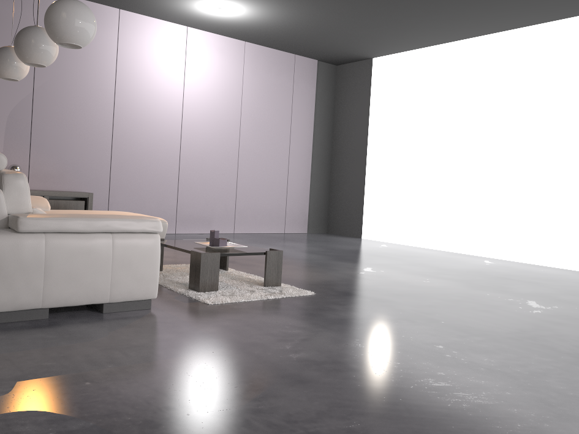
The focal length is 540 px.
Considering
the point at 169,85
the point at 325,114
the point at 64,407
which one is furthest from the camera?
the point at 325,114

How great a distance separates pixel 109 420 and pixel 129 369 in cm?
47

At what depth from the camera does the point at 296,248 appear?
6.95 metres

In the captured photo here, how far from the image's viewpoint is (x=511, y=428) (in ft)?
6.02

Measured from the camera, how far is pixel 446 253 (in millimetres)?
7402

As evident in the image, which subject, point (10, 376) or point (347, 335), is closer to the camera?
point (10, 376)

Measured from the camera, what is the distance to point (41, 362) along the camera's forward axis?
2193mm

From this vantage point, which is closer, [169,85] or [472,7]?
[472,7]

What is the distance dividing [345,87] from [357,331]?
7.08m

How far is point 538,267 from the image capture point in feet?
21.1

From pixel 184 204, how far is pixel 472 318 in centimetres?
527

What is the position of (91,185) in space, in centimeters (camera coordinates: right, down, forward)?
(-258, -41, 707)

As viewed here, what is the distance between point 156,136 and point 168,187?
0.75 m

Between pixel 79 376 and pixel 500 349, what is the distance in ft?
6.53

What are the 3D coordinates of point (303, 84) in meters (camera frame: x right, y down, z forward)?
(0.24, -2.24, 9.12)

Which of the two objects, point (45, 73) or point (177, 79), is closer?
point (45, 73)

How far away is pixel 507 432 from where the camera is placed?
180 centimetres

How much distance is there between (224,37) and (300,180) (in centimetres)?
265

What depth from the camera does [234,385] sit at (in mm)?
2069

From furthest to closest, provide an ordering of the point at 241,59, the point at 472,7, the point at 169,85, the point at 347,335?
the point at 241,59 > the point at 169,85 > the point at 472,7 > the point at 347,335

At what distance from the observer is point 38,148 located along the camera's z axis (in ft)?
21.8

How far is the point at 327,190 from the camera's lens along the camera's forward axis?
9.67 m

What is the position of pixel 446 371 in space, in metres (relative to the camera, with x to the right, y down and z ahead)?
(0.68, 0.67, 2.38)
